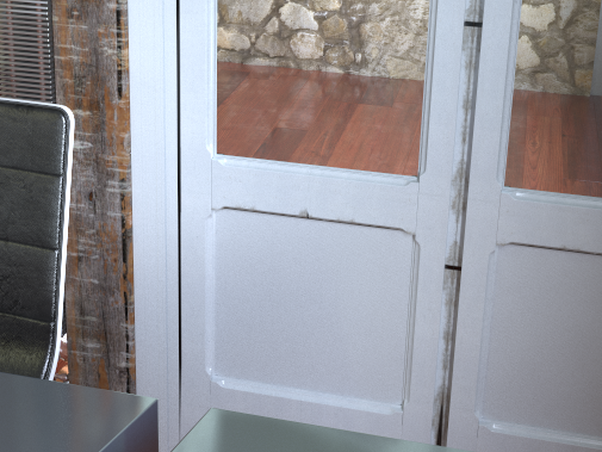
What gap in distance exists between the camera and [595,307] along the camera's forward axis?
2.01 metres

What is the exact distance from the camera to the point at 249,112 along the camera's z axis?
1992mm

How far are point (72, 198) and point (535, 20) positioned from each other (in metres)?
0.97

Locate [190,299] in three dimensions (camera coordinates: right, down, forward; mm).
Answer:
(-226, 148, 2176)

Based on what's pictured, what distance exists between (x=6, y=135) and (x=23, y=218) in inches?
5.6

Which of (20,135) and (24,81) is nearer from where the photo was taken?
(20,135)

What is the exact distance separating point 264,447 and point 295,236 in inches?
30.2

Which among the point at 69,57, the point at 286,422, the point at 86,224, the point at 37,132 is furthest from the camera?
the point at 86,224

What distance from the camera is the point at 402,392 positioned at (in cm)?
217

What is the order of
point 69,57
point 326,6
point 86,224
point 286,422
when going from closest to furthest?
1. point 286,422
2. point 326,6
3. point 69,57
4. point 86,224

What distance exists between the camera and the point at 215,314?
2197 millimetres

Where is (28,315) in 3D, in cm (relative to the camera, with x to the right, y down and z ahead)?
(-46, 15, 179)

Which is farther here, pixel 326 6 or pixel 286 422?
pixel 326 6

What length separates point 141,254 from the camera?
85.1 inches

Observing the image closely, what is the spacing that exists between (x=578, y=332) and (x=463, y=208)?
0.32 m

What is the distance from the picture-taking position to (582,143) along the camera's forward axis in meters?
1.88

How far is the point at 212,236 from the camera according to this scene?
2120 millimetres

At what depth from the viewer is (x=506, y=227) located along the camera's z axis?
1.96 m

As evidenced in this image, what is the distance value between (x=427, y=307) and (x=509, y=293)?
16 centimetres

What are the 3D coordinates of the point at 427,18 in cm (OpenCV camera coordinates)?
(22, -37, 184)

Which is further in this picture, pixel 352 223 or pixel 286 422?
pixel 352 223

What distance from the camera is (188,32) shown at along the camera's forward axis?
1935 millimetres

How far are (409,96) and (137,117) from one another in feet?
1.74
